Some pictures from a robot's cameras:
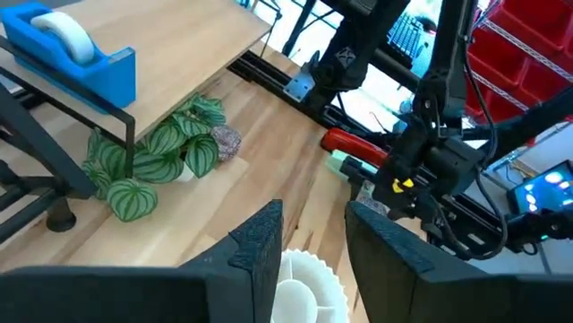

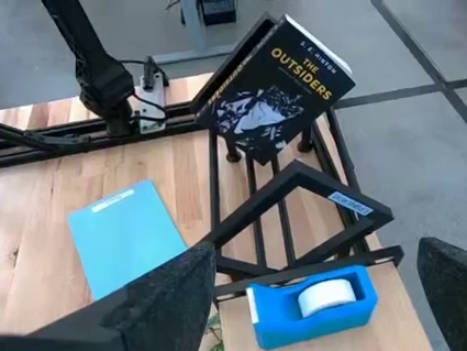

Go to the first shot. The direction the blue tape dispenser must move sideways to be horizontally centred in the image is right.
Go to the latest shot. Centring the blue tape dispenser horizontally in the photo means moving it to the left.
